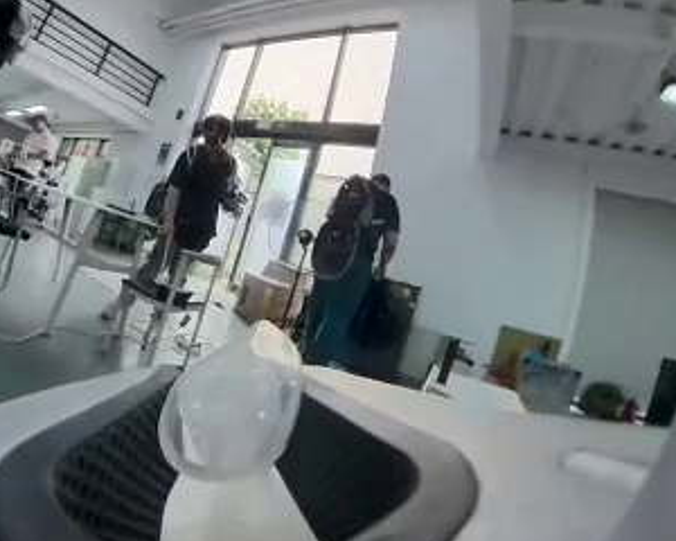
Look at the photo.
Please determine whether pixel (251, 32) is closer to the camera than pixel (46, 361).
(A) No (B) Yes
A
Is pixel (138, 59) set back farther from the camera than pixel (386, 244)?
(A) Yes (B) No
A
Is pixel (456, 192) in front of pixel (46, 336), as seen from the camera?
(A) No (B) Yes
A
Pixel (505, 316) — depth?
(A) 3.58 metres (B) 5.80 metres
A
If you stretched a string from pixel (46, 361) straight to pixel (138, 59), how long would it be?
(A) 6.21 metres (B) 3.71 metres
A
